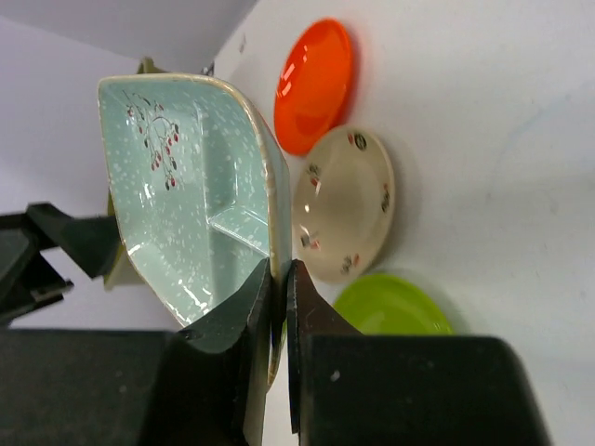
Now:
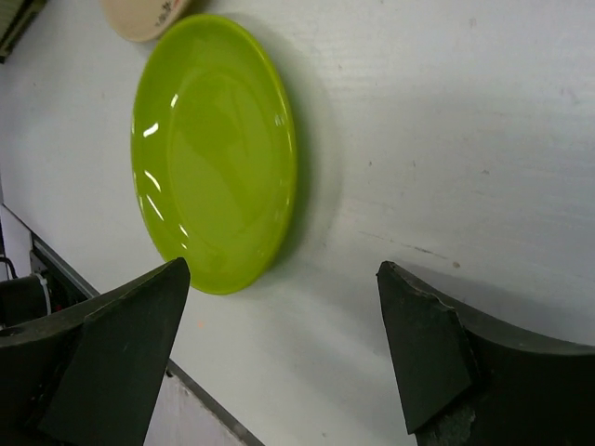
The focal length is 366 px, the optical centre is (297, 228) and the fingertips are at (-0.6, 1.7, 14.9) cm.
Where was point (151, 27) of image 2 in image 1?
[338, 274]
